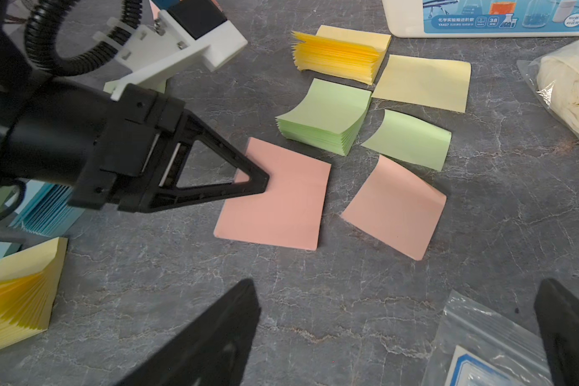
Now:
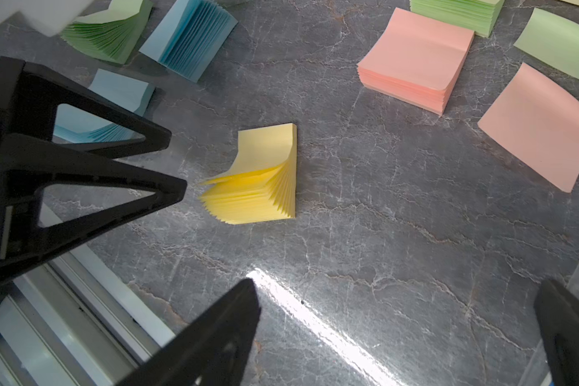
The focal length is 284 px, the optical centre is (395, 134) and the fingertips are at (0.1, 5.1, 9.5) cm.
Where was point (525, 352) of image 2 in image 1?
out of view
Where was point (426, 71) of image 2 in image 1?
[304, 177]
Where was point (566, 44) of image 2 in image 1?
[411, 133]
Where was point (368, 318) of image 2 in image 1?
out of view
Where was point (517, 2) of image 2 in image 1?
[374, 106]
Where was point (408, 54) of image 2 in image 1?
[289, 163]
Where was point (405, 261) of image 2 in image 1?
[288, 371]
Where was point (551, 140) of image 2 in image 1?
[406, 217]
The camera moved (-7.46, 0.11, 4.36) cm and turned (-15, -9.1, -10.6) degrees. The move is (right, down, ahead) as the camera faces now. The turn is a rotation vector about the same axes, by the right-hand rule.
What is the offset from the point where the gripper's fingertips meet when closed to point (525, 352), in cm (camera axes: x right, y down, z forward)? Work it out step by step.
In image 1: out of view, so can't triangulate
Depth ≈ 18.4 cm
Right of the camera ≈ 8.4 cm
Down from the camera ≈ 13.2 cm
Offset = (right, down, depth) − fingertips = (8.4, 13.2, 18.4) − (0.1, 5.1, 9.5) = (8.3, 8.1, 8.9) cm
If I closed now, would that point be between the fingertips? no
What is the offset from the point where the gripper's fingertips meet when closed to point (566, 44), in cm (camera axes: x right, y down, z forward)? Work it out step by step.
In image 1: (411, 133)
Lens distortion: small
Without the rotation = (411, 133) rotated by (15, 9.1, 10.6) degrees = (466, 64)
Parallax in x = 466 − 566 = -100 px
Pixels from centre = 466 − 395 = 71 px
Depth = (focal length × move right − pixels from centre × move ahead) ÷ parallax = (284 × (-7.46) − 71 × 4.36) ÷ (-100) = (-2118.64 − 309.56) ÷ (-100) = -2428.2 ÷ (-100) = 24.3 cm
Right of the camera ≈ 14.6 cm
Down from the camera ≈ -7.2 cm
Offset = (right, down, depth) − fingertips = (14.6, -7.2, 24.3) − (0.1, 5.1, 9.5) = (14.5, -12.3, 14.8) cm
If I closed now, would that point be between the fingertips? no
